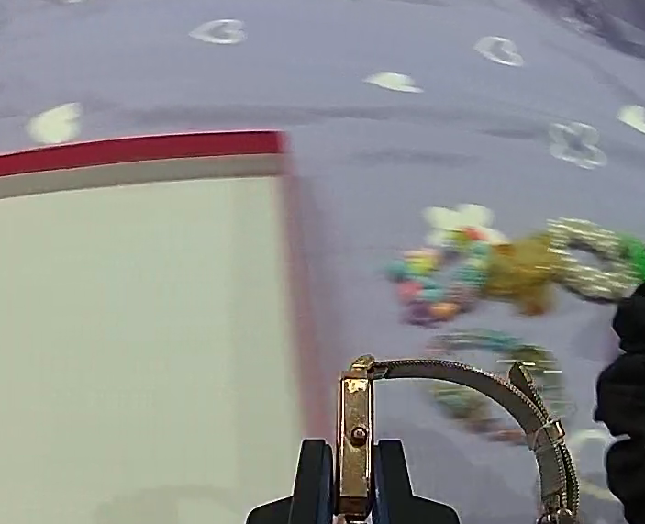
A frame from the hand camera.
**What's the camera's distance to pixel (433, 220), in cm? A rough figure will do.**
I'd say 31 cm.

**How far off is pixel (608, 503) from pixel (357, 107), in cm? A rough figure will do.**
Roughly 29 cm in a straight line.

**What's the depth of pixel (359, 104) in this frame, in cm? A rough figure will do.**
The camera is 38 cm from pixel (359, 104).

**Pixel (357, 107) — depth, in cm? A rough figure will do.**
38 cm.

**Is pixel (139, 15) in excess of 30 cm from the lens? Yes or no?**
Yes

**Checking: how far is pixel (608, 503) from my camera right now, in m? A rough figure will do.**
I'd say 0.19 m.

